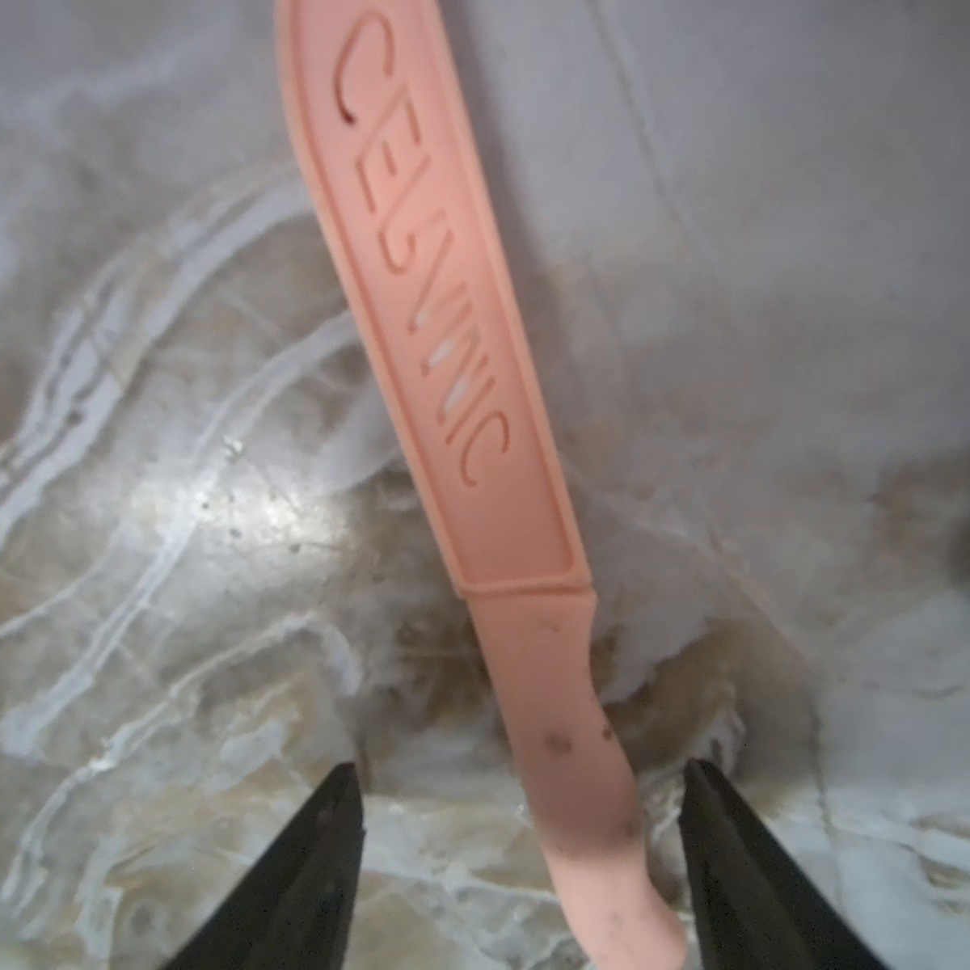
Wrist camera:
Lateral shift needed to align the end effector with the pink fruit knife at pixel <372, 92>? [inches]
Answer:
Left 0.7 inches.
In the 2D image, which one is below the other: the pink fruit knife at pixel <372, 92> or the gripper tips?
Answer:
The gripper tips.
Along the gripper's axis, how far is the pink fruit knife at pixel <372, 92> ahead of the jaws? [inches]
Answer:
0.3 inches.
